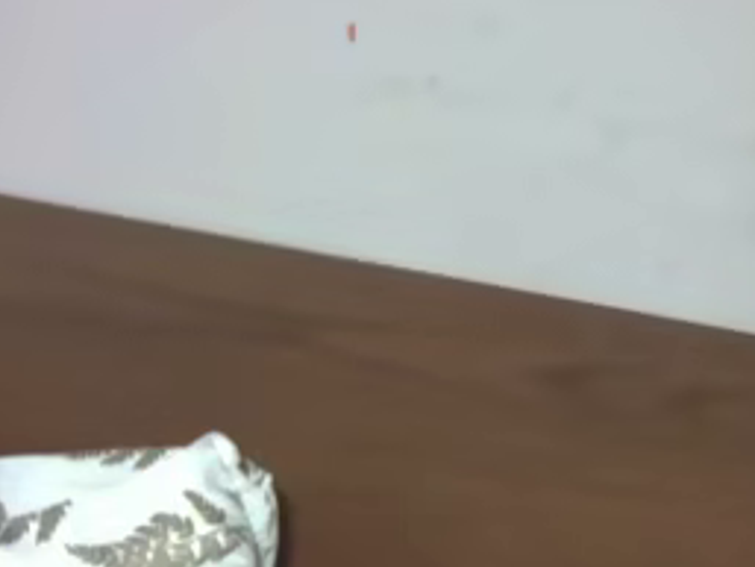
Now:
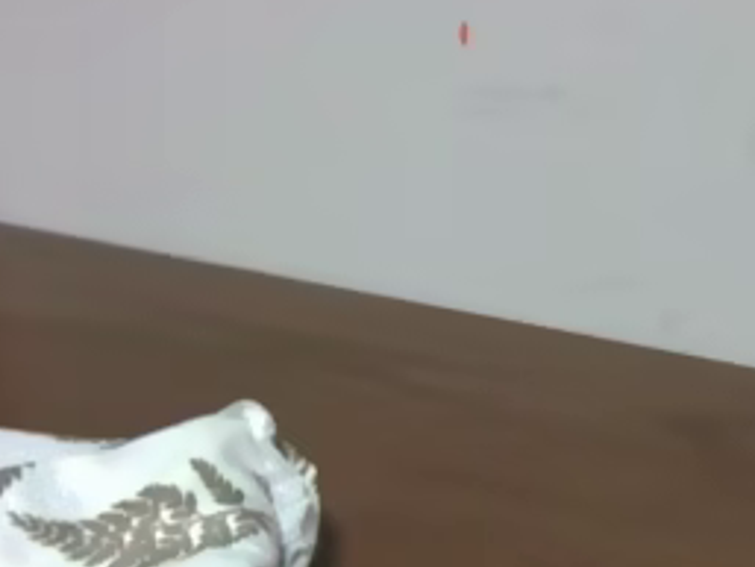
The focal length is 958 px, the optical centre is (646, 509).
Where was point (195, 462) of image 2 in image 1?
[187, 493]
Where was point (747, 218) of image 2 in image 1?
[607, 190]
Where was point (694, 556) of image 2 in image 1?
[559, 505]
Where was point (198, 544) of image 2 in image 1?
[199, 557]
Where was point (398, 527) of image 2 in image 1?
[333, 496]
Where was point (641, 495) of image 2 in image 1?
[520, 450]
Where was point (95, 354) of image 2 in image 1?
[60, 337]
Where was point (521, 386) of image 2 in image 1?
[422, 343]
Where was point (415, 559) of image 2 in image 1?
[349, 524]
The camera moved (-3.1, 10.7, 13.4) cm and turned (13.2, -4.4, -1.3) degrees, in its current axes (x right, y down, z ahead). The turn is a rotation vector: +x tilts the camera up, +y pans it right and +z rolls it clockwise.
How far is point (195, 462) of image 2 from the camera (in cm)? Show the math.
Same point in image 1: (187, 493)
Lens distortion: small
Without the rotation = (187, 493) rotated by (-13.2, 4.4, 1.3) degrees = (264, 704)
Disparity in y = 704 − 462 = 242 px
Pixels from centre = 704 − 509 = 195 px
Depth = (focal length × move down − pixels from centre × move ahead) ÷ disparity = (958 × 10.7 − 195 × 13.4) ÷ 242 = (10250.6 − 2613) ÷ 242 = 7637.6 ÷ 242 = 31.6 cm
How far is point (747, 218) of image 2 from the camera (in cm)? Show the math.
Same point in image 1: (607, 190)
Lens distortion: small
Without the rotation = (607, 190) rotated by (-13.2, 4.4, 1.3) degrees = (685, 422)
Disparity in y = 422 − 218 = 204 px
Pixels from centre = 422 − 509 = -87 px
Depth = (focal length × move down − pixels from centre × move ahead) ÷ disparity = (958 × 10.7 − (-87) × 13.4) ÷ 204 = (10250.6 − (-1165.8)) ÷ 204 = 11416.4 ÷ 204 = 56.0 cm
